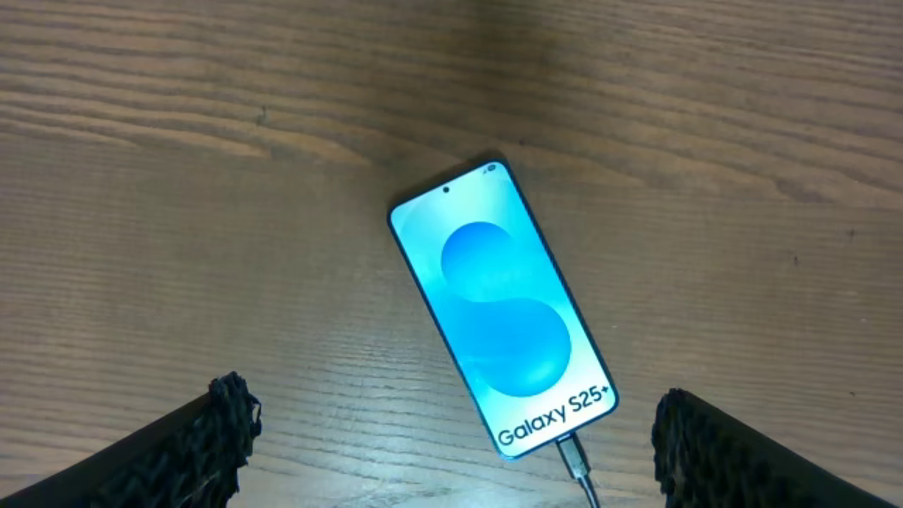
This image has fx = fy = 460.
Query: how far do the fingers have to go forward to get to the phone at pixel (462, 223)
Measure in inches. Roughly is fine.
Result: 7
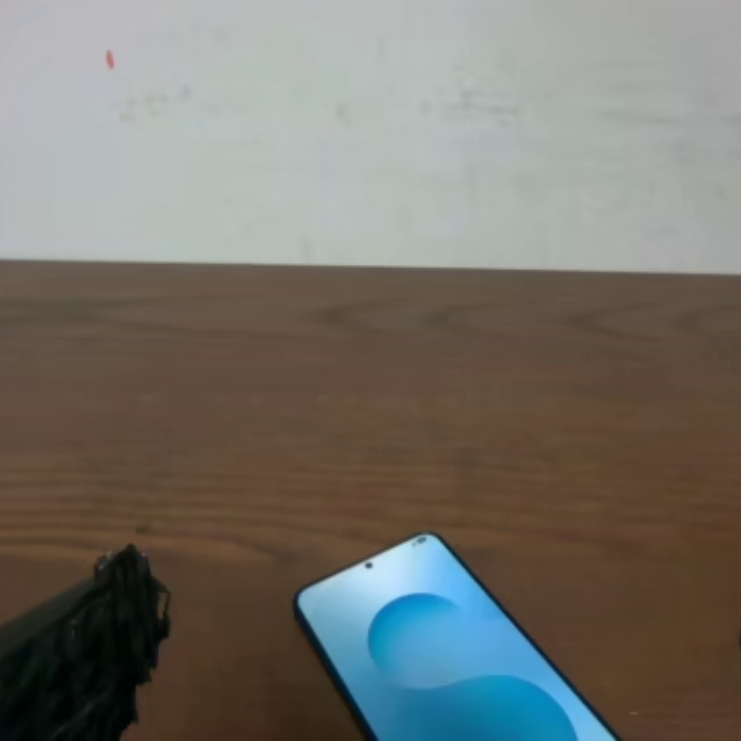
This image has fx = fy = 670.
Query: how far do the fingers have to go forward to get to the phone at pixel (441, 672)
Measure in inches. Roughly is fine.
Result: 4
